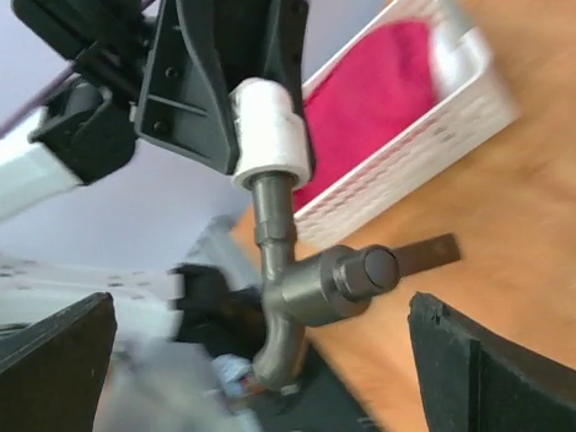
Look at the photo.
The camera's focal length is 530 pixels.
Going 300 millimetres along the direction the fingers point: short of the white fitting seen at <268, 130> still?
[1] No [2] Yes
[1] No
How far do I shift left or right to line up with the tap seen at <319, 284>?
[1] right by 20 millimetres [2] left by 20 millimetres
[1] right by 20 millimetres
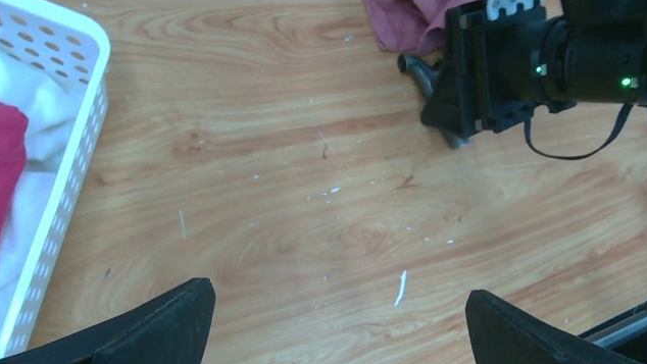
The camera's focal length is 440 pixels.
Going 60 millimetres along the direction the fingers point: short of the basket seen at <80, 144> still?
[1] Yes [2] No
[1] Yes
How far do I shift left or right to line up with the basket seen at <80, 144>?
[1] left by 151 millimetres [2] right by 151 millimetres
[1] left by 151 millimetres
